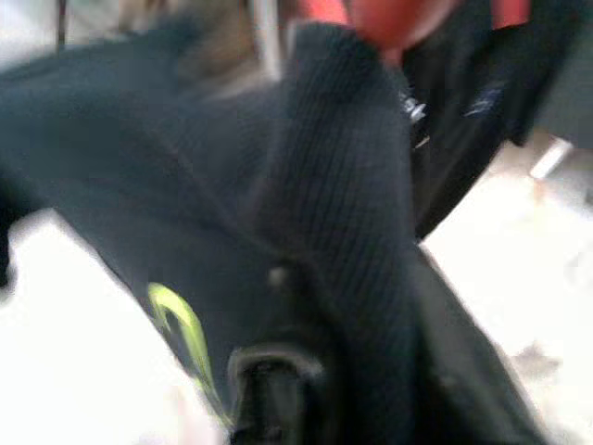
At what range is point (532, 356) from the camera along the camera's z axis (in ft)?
2.886

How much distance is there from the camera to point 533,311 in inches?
37.10

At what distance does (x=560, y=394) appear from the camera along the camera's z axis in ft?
2.746

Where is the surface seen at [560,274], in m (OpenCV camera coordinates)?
(0.719, 0.162, 1.013)

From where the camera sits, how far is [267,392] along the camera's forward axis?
62mm

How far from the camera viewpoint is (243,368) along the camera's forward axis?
0.206ft

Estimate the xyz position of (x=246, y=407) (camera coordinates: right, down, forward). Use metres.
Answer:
(-0.009, 0.033, 0.063)

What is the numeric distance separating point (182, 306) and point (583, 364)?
3.574ft

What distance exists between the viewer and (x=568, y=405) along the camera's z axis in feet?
2.712

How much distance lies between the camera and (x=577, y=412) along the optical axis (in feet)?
2.693

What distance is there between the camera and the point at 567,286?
993mm

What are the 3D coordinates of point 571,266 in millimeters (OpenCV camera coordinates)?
(763, 142, 1032)

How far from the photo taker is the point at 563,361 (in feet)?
2.881
